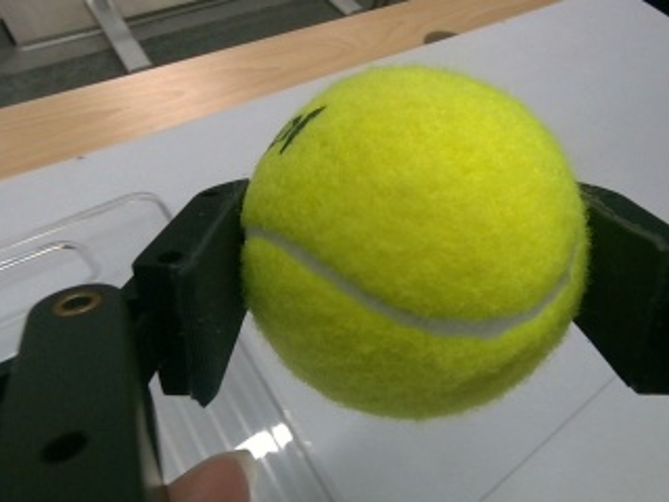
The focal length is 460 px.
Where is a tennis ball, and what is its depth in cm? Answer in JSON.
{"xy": [414, 222], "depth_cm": 7.3}
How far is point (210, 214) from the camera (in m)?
0.092
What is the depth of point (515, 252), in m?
0.074
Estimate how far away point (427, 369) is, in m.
0.077
